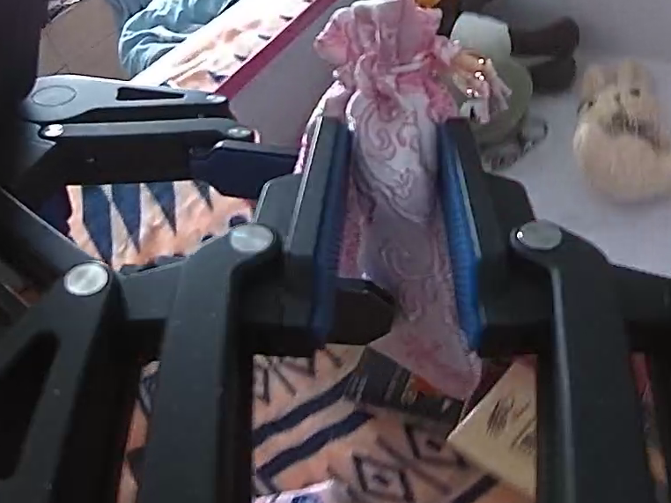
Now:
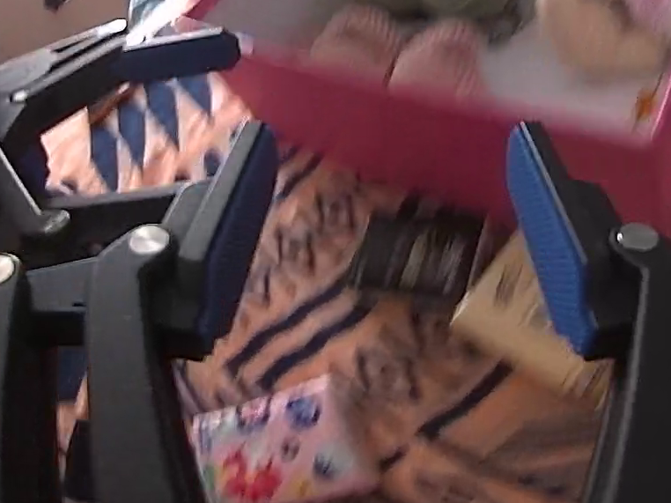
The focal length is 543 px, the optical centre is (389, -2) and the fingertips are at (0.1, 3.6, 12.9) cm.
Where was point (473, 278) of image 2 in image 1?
[469, 406]
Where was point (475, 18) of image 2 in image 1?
[484, 139]
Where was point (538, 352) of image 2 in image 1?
[522, 471]
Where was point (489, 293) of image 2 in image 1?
[483, 420]
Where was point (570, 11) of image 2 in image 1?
[597, 152]
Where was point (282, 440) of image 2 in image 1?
out of view
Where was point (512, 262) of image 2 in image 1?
[506, 396]
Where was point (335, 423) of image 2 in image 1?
out of view
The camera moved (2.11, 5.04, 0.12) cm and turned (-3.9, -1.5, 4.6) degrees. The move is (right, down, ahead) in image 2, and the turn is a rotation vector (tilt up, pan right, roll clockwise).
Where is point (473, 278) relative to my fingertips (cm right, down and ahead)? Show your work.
In image 1: (469, 406)
Lens distortion: too large to triangulate
Estimated depth ~ 21.1 cm
Right of the camera ~ 3.6 cm
Down from the camera ~ 12.1 cm
Offset = (right, down, depth) - fingertips = (3.6, 12.1, 21.1) - (0.1, 3.6, 12.9) = (3.5, 8.5, 8.2) cm
Would closing now pinch that exact spot? no
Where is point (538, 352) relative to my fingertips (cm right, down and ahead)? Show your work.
In image 1: (522, 471)
Lens distortion: too large to triangulate
Estimated depth ~ 16.5 cm
Right of the camera ~ 5.5 cm
Down from the camera ~ 13.2 cm
Offset = (right, down, depth) - fingertips = (5.5, 13.2, 16.5) - (0.1, 3.6, 12.9) = (5.4, 9.6, 3.6) cm
Would closing now pinch that exact spot? no
